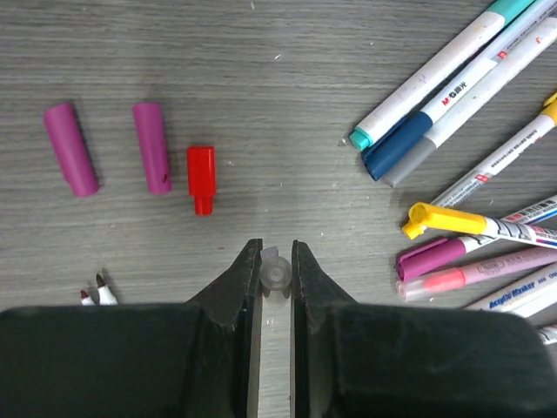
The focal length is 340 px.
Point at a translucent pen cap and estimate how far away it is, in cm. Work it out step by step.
Pixel: (439, 282)
Endpoints: (398, 293), (464, 276)
Span in pixels = √((464 − 398)² + (293 − 276)²) = 68 px
Real span ≈ 4.1 cm
Distance from the camera = focal length × real span ÷ span in pixels = 340 × 4.1 ÷ 68 = 20.5 cm
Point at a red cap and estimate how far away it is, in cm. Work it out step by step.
Pixel: (202, 174)
Endpoints: (201, 146), (201, 214)
Span in pixels = 214 − 146 = 68 px
Real span ≈ 3.4 cm
Distance from the camera = focal length × real span ÷ span in pixels = 340 × 3.4 ÷ 68 = 17.0 cm
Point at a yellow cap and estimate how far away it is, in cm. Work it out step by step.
Pixel: (424, 215)
Endpoints: (409, 213), (486, 223)
Span in pixels = √((486 − 409)² + (223 − 213)²) = 78 px
Real span ≈ 4.2 cm
Distance from the camera = focal length × real span ÷ span in pixels = 340 × 4.2 ÷ 78 = 18.3 cm
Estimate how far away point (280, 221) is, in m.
0.189
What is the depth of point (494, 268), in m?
0.207
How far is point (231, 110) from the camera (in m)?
0.169
